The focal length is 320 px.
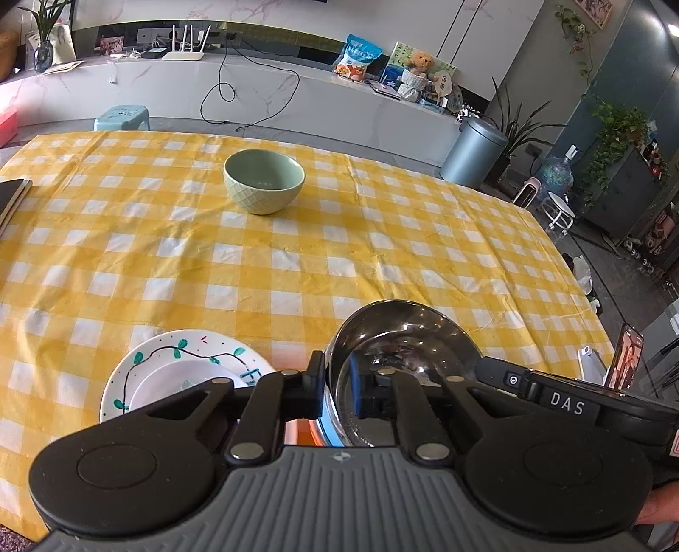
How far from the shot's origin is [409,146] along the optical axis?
167.9cm

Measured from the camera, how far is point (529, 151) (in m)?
2.077

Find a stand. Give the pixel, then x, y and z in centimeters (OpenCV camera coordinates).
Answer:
(590, 365), at (42.0, 13.7, 39.7)

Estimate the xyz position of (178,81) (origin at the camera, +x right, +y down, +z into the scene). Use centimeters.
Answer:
(-77.8, -97.1, 114.5)

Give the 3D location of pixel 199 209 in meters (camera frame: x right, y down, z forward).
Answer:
(-0.178, -0.094, 0.365)

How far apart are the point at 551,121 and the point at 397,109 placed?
1.432 metres

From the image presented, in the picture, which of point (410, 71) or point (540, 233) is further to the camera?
point (410, 71)

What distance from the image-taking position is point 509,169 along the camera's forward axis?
216.4 centimetres

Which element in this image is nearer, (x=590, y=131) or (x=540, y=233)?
(x=540, y=233)

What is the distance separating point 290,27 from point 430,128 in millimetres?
970

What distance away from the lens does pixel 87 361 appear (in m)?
0.206

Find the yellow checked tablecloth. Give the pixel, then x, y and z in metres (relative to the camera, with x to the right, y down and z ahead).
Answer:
(297, 263), at (-0.049, -0.022, 0.358)

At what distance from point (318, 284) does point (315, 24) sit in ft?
5.441

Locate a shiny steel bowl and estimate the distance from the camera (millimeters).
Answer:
[403, 331], 197 millimeters

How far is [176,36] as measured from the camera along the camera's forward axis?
110.6 centimetres

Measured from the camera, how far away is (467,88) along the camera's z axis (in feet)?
5.385

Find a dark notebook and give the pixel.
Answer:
[13,195]

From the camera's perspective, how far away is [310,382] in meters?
0.109

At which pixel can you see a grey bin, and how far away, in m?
(473, 153), 1.520 m

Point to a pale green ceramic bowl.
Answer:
[264,181]

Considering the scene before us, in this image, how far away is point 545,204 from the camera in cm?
200.2

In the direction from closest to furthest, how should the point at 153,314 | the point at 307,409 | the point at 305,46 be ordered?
the point at 307,409
the point at 153,314
the point at 305,46

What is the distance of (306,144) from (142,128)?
0.799 meters
